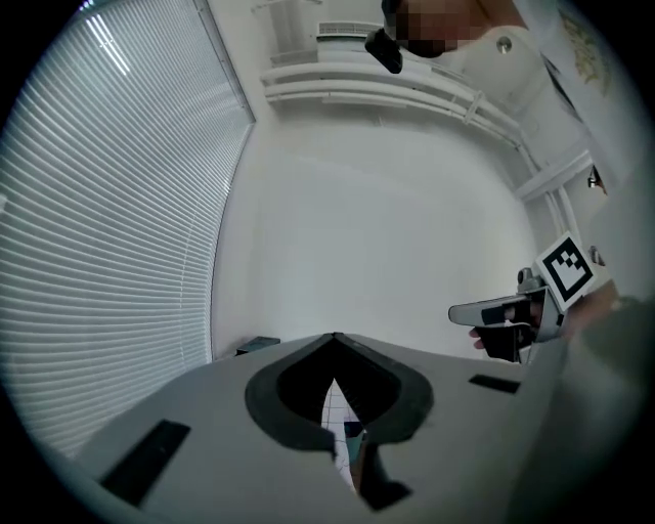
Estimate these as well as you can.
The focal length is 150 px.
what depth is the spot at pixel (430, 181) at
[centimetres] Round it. 104 centimetres
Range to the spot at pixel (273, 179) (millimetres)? 1085 millimetres
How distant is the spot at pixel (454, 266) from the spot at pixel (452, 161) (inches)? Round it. 42 inches
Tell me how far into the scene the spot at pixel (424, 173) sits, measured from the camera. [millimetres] 1055 millimetres
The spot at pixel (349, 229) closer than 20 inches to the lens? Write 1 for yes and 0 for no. 0
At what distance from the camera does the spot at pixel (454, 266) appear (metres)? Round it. 0.90 metres
